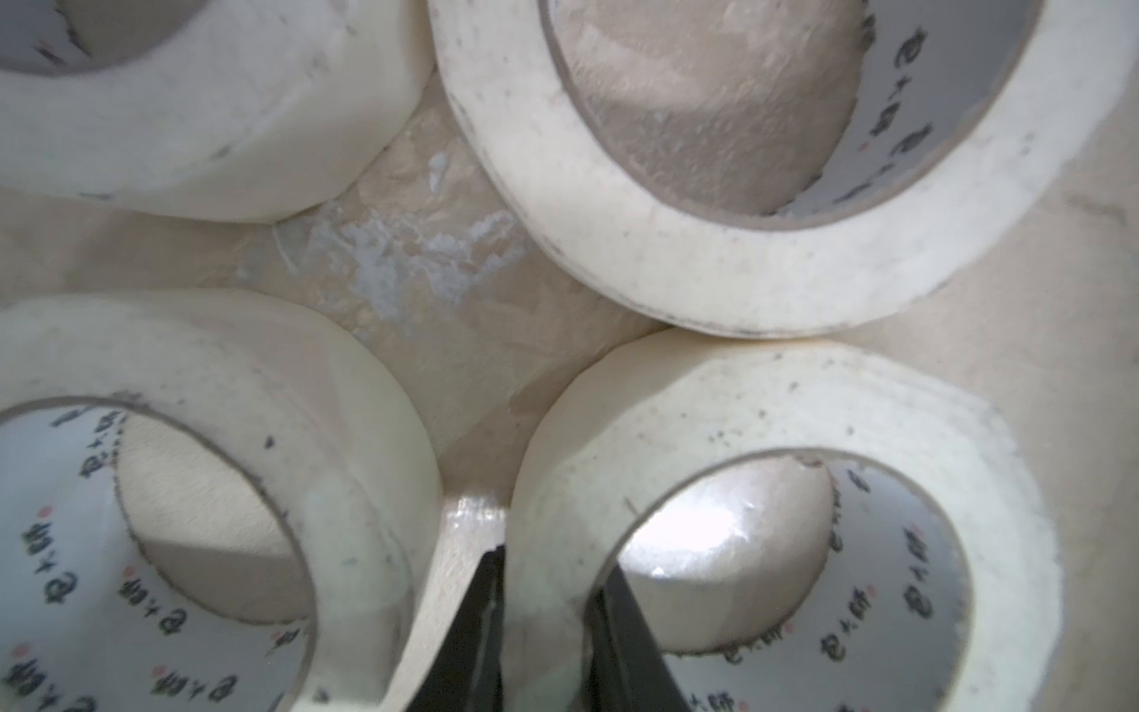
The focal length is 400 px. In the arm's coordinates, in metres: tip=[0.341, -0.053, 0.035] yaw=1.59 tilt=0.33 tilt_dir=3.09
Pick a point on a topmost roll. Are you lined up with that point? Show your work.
Topmost roll: at (211, 110)
Spot straight below the gripper: (553, 571)
Offset right in the image ≈ -0.056 m
Offset up in the image ≈ 0.089 m
Image right, in the arm's axes = (cos(yaw), sin(yaw)) = (cos(1.59), sin(1.59)) = (-0.019, 1.000)
Image up, in the arm's axes = (-sin(yaw), cos(yaw)) = (-1.000, -0.019)
Move = offset right × image right + offset up × image up = -0.056 × (-0.019, 1.000) + 0.089 × (-1.000, -0.019) = (-0.088, -0.058) m
Goal = tip + move = (0.341, -0.053) + (-0.088, -0.058) = (0.253, -0.111) m
Length of the move = √((-0.088)² + (-0.058)²) = 0.105 m
Lined up (within 0.02 m)? 0.105 ≥ 0.02, so no
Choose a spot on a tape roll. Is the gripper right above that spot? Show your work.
Tape roll: at (682, 404)
Spot straight below the gripper: (553, 571)
Offset right in the image ≈ 0.023 m
Offset up in the image ≈ 0.043 m
Image right, in the arm's axes = (cos(yaw), sin(yaw)) = (cos(1.59), sin(1.59)) = (-0.019, 1.000)
Image up, in the arm's axes = (-sin(yaw), cos(yaw)) = (-1.000, -0.019)
Move = offset right × image right + offset up × image up = 0.023 × (-0.019, 1.000) + 0.043 × (-1.000, -0.019) = (-0.043, 0.022) m
Goal = tip + move = (0.341, -0.053) + (-0.043, 0.022) = (0.298, -0.031) m
Length of the move = √((-0.043)² + 0.022²) = 0.048 m
Lined up (within 0.02 m)? 0.048 ≥ 0.02, so no
